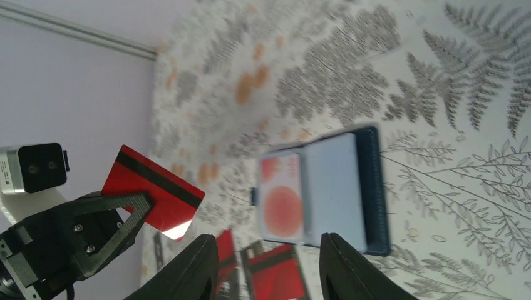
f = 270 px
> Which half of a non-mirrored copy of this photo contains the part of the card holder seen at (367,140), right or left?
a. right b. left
a. right
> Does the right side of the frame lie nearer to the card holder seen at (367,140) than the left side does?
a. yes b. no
a. yes
